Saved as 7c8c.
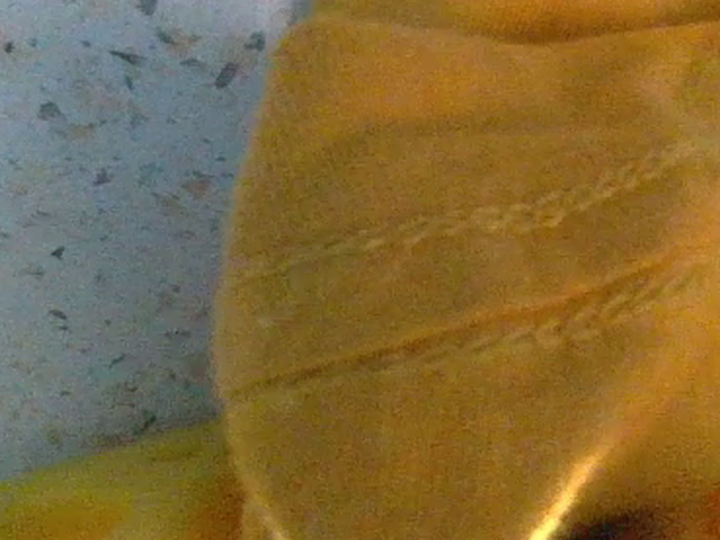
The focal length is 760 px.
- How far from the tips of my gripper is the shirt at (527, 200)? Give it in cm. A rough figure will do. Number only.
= 4
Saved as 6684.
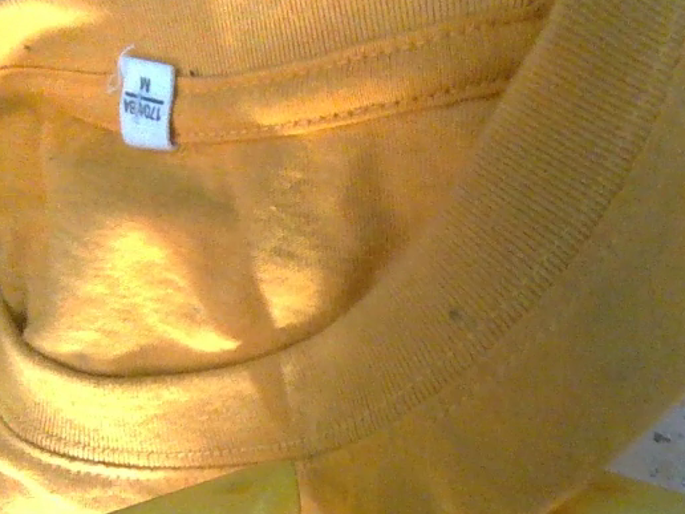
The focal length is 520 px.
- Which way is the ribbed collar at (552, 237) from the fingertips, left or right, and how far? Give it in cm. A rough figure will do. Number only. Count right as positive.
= 2
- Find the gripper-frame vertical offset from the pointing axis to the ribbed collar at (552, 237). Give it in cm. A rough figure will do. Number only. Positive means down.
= -5
